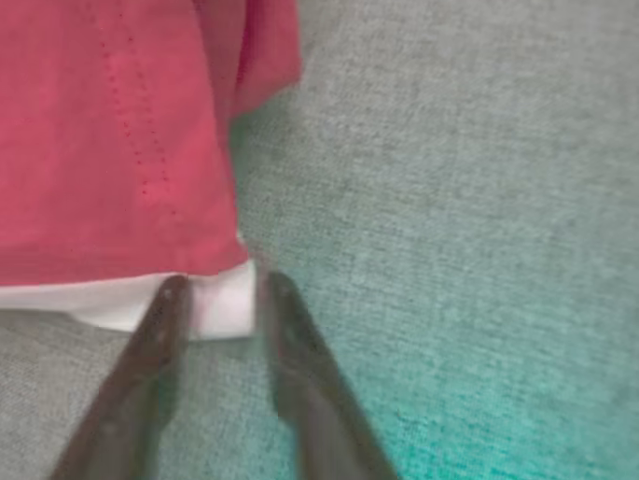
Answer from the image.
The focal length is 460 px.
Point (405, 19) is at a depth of 12.0 cm.
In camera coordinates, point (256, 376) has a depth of 9.6 cm.
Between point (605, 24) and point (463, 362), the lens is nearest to point (463, 362).
